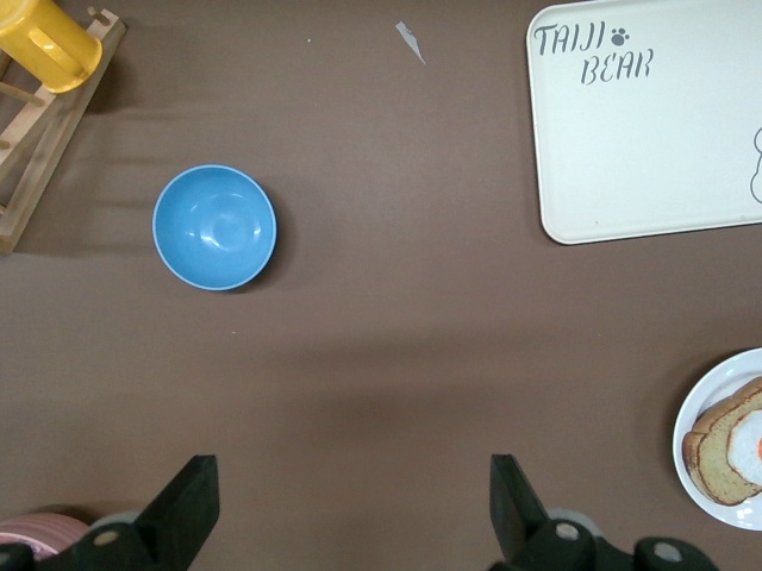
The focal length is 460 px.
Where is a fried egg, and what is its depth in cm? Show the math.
Position in the image: (744, 446)
Edge pixels: (744, 416), (744, 477)
Span in the image = 477 - 416 = 61 px
Physical span ~ 7.1 cm
Depth = focal length * physical span / span in the image = 460 * 7.1 / 61 = 53.5 cm
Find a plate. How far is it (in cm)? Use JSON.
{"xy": [742, 368], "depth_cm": 53.8}
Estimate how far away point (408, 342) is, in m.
0.557
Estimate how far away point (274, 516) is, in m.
0.581
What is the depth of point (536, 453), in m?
0.567
